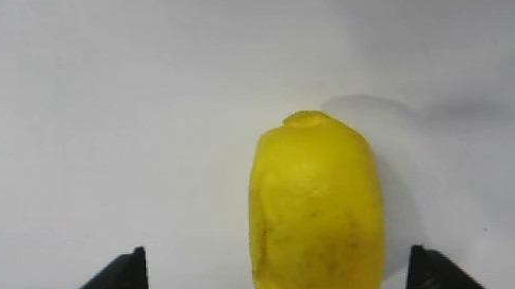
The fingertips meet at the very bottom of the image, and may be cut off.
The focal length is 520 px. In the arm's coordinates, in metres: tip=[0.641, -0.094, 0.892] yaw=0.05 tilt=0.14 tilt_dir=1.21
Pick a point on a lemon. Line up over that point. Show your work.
Lemon: at (317, 222)
Spot straight below the gripper: (269, 240)
Error right in the picture ≈ 0.013 m
Error up in the picture ≈ 0.005 m
Picture right, in the arm's axes = (cos(yaw), sin(yaw)) = (cos(0.05), sin(0.05)) = (0.999, 0.050)
Picture up, in the arm's axes = (-sin(yaw), cos(yaw)) = (-0.050, 0.999)
Move = error right × picture right + error up × picture up = 0.013 × (0.999, 0.050) + 0.005 × (-0.050, 0.999) = (0.013, 0.006) m
New position = tip + move = (0.641, -0.094) + (0.013, 0.006) = (0.654, -0.088) m
Distance to move = √(0.013² + 0.006²) = 0.014 m
Lined up to begin with (within 0.02 m)? 0.014 < 0.02, so yes
